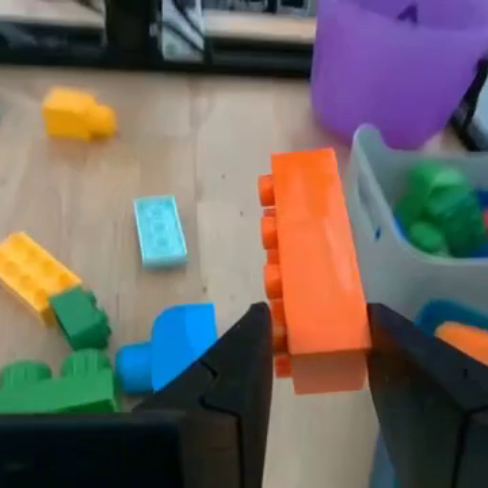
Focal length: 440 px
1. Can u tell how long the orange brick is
~68 millimeters
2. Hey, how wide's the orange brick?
~19 millimeters
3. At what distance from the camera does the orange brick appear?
~109 millimeters
